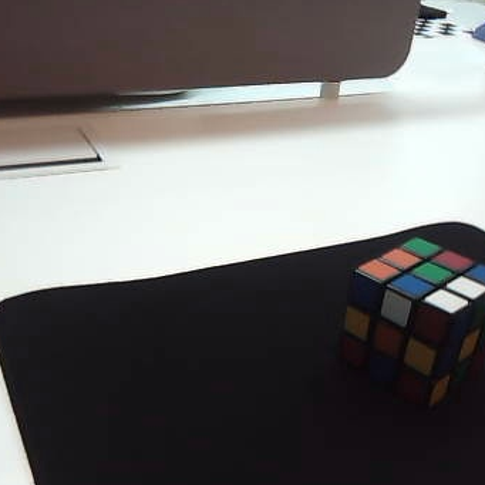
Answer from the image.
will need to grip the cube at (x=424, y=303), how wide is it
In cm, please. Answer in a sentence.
I'd say 7.6 centimeters.
